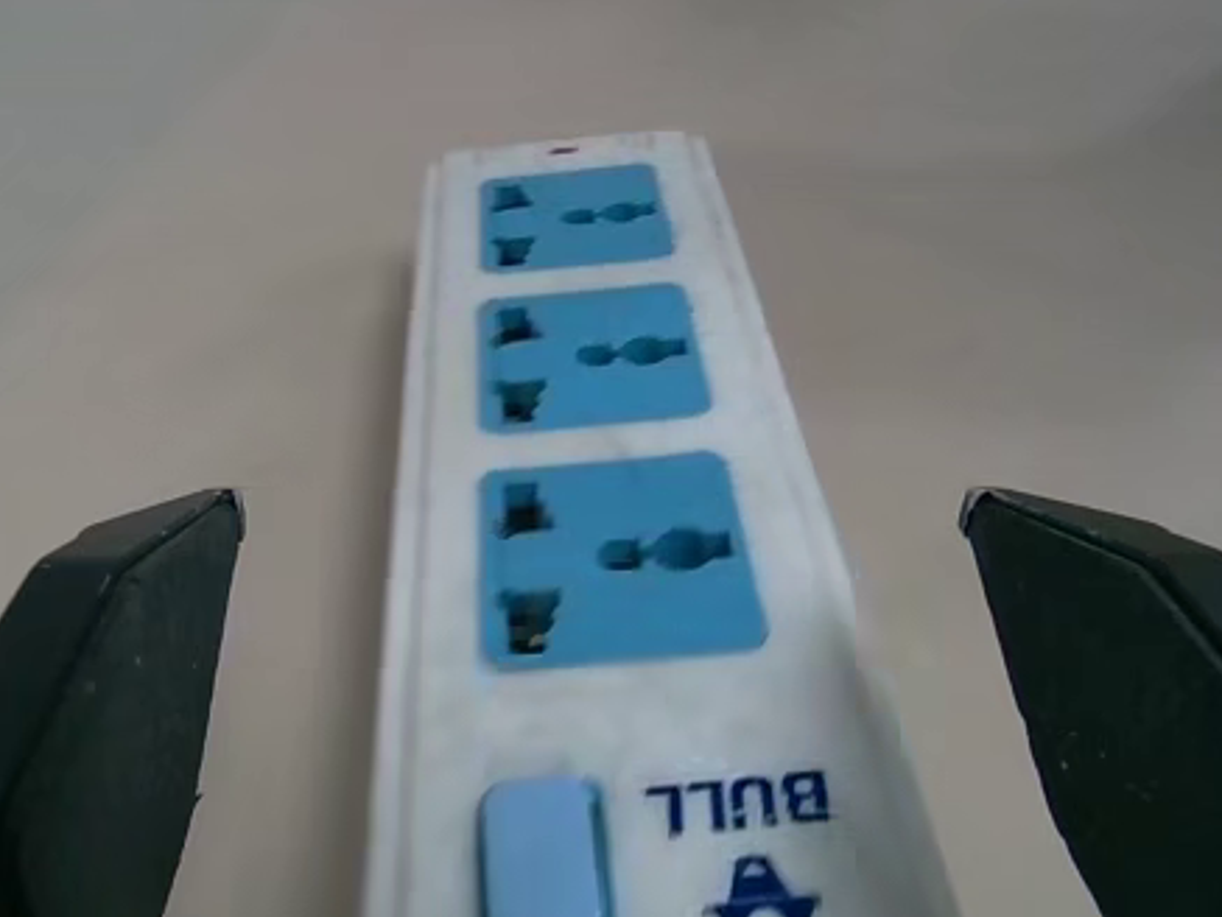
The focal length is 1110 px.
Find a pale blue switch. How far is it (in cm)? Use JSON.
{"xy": [543, 862], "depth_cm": 10.0}
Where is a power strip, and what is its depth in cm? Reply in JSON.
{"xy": [655, 865], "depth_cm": 10.1}
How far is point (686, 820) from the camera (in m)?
0.104
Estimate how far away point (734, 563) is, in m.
0.128
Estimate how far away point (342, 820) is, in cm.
14.8
